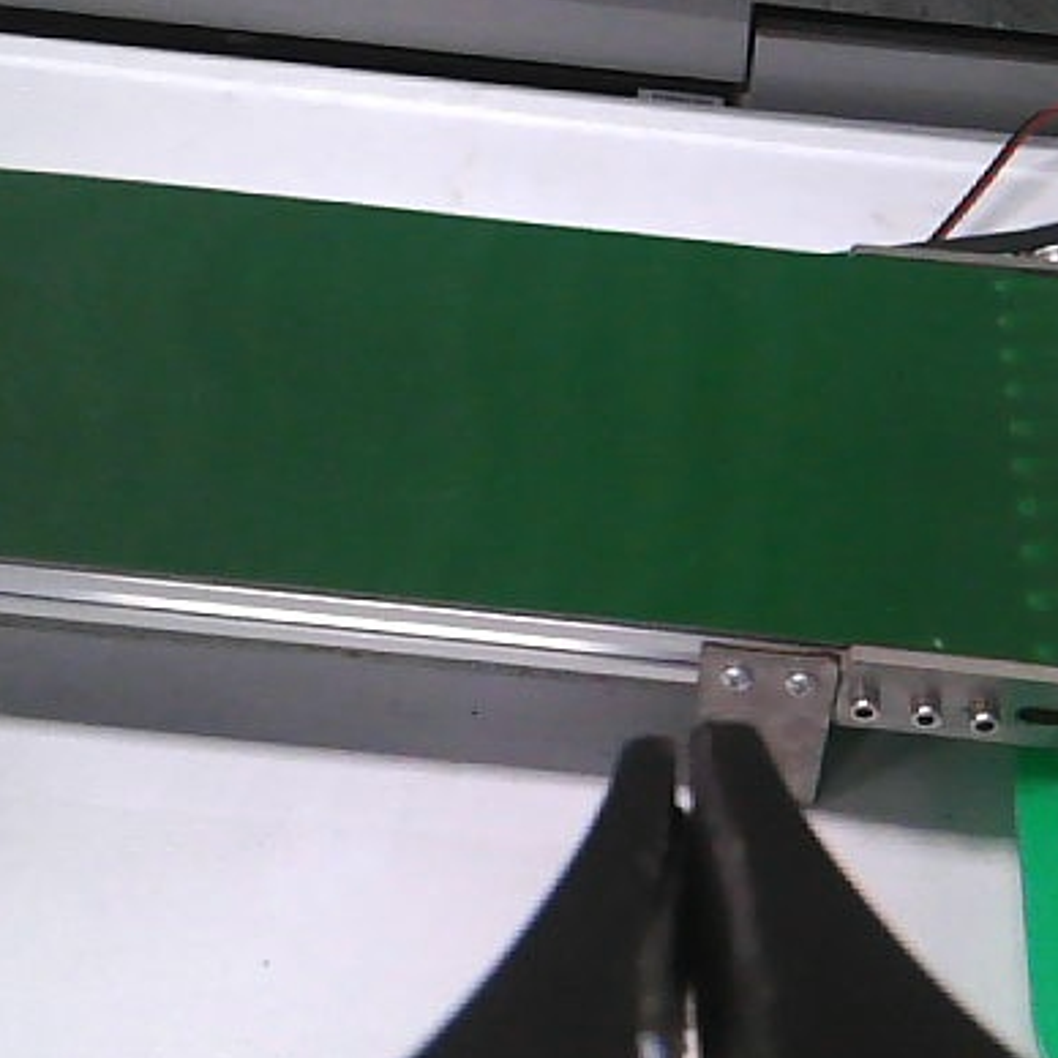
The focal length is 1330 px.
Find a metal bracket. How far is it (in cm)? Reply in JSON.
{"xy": [773, 691], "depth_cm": 31.9}
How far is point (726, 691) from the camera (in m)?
0.319
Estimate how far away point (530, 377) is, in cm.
35.8
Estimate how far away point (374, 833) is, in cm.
35.5
